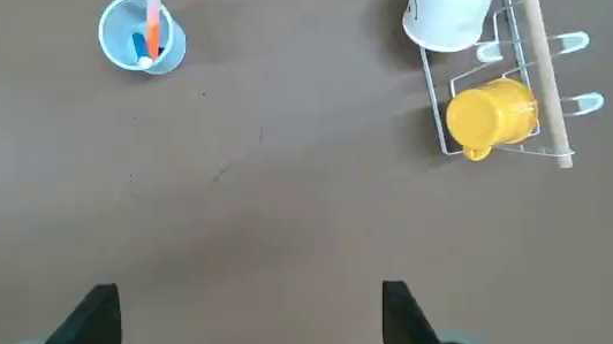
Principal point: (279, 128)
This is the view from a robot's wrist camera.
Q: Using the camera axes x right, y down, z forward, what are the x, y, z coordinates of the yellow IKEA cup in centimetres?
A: (22.2, -1.5, 45.9)
